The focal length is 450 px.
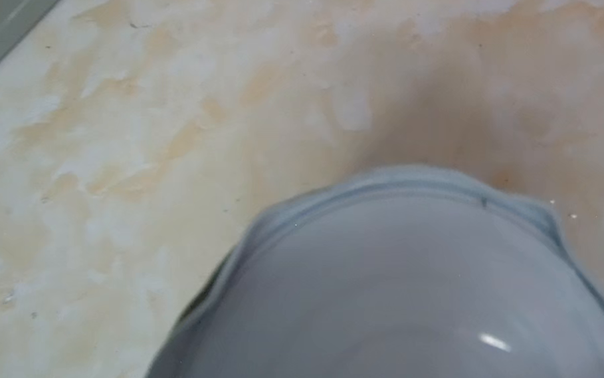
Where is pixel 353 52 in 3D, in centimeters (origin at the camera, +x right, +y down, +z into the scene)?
(1.8, -4.4, 14.9)

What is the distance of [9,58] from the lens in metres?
0.197

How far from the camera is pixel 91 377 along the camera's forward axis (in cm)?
19.1

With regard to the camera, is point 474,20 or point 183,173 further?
point 183,173

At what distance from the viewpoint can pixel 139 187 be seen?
0.591 ft

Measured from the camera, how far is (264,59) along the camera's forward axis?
160mm

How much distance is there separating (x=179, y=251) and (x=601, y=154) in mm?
145

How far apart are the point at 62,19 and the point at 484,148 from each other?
16.3 cm

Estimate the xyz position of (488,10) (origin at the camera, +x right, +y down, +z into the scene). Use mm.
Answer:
(61, -54, 131)

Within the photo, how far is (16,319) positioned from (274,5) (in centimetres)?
14.2

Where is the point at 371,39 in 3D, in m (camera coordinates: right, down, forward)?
(0.023, -0.048, 0.146)

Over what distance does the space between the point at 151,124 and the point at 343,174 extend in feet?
0.239

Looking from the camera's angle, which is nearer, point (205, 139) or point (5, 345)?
point (205, 139)

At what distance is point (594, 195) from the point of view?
12.4cm

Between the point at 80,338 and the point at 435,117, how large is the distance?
0.479 feet

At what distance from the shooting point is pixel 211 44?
16.7cm

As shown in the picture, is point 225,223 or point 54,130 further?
point 54,130

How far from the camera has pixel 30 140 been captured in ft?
0.641

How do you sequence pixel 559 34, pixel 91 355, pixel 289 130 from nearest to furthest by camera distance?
1. pixel 559 34
2. pixel 289 130
3. pixel 91 355

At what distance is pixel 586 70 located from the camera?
0.400 ft

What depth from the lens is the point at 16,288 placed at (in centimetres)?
20.0

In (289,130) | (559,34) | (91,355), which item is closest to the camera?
(559,34)

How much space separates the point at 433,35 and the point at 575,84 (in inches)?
1.90
